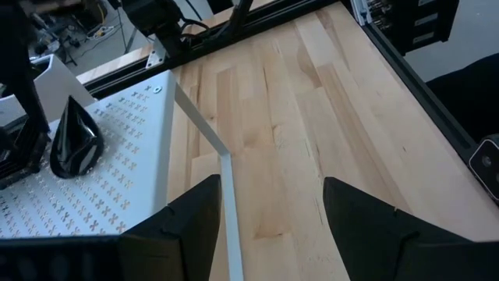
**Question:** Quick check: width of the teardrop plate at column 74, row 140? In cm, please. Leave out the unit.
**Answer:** 4.3

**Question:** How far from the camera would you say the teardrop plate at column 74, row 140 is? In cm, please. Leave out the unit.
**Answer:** 20.9

